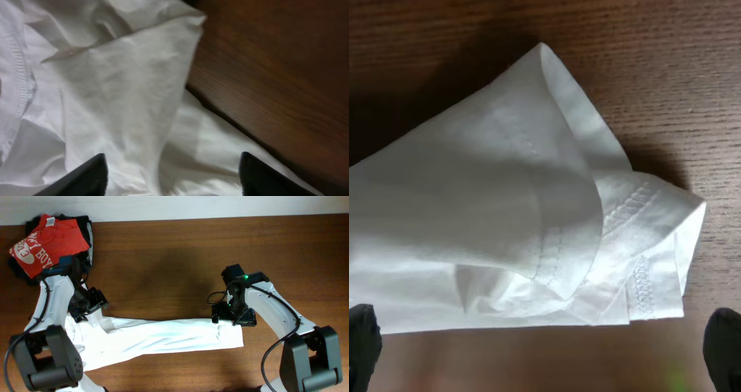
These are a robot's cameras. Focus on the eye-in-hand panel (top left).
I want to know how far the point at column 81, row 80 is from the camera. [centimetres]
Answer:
14.2 cm.
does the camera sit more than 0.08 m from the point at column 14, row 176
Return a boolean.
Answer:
True
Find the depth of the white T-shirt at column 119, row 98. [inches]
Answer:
6.0 in.
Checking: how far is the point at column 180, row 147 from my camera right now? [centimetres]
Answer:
19.6 cm.
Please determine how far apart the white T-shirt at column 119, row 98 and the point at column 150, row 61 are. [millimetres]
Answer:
42 mm.
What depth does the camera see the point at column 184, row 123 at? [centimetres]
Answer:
17.9 cm.
